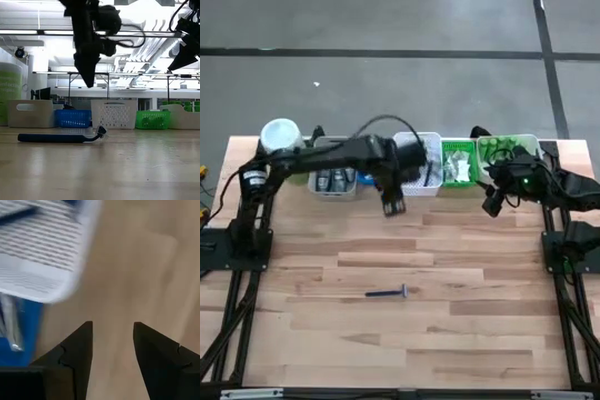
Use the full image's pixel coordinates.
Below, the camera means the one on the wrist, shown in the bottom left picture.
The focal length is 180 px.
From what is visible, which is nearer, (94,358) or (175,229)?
(175,229)

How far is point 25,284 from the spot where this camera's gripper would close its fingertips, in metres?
0.09

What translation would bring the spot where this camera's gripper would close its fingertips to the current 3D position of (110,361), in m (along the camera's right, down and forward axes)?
(0.006, 0.061, 0.126)

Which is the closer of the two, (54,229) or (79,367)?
(79,367)

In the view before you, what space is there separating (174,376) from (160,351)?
0.036 feet

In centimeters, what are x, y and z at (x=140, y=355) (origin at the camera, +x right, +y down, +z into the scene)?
(2.1, 2.8, 9.1)

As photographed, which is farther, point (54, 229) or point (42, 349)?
point (42, 349)

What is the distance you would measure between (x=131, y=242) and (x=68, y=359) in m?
0.18

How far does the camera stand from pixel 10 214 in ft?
0.69

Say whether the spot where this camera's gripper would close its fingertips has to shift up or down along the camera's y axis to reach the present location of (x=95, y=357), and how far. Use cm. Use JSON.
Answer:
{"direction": "down", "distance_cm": 5.6}

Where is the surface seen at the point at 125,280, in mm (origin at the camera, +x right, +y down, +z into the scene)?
(30, -23, 219)

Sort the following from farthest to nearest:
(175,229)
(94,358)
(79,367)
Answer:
(94,358), (175,229), (79,367)

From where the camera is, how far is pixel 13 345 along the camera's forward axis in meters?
0.22

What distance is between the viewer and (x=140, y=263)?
21.5cm

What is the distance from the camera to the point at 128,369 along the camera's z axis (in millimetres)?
236

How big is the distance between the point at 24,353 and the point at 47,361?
18.8 centimetres

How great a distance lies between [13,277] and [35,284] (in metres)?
0.02

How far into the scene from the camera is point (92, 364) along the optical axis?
0.24 m

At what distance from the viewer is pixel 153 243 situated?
21.1cm

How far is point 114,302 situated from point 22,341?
12.8cm

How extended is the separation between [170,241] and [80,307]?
5.23 inches

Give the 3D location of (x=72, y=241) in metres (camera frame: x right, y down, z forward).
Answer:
(-0.032, -0.069, 0.213)

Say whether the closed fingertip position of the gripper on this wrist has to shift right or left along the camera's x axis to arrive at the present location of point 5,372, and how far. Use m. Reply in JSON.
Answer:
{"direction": "left", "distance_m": 0.026}

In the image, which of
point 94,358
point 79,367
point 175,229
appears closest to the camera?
point 79,367

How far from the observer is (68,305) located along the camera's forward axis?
227mm

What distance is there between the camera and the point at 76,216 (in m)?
0.21

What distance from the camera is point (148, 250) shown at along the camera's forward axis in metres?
0.21
